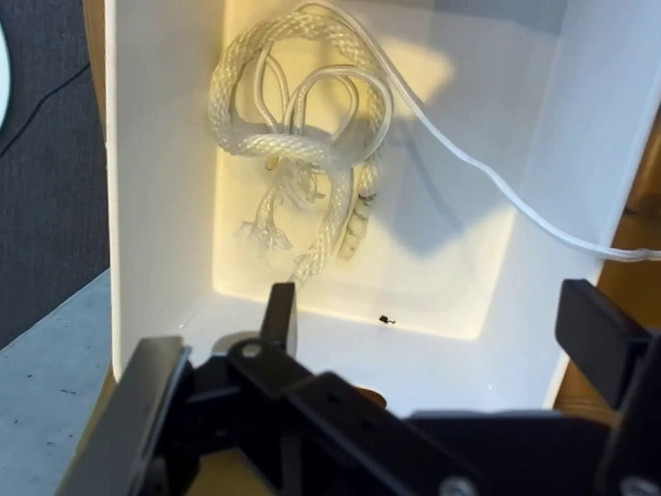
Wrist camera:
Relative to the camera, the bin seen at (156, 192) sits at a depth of 36 cm.
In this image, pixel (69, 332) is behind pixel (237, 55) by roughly 41 cm.
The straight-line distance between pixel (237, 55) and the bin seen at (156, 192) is 13 cm.
